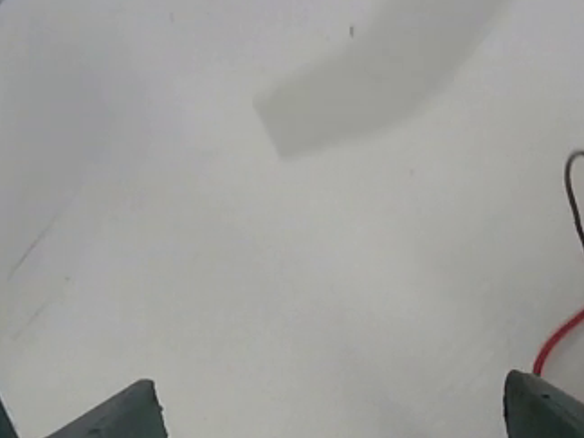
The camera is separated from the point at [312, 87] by 0.351 m.
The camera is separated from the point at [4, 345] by 0.403 m.
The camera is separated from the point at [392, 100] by 0.322 m.
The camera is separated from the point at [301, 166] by 0.335 m.
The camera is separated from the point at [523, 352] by 0.246 m.
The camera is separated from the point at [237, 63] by 0.386 m.
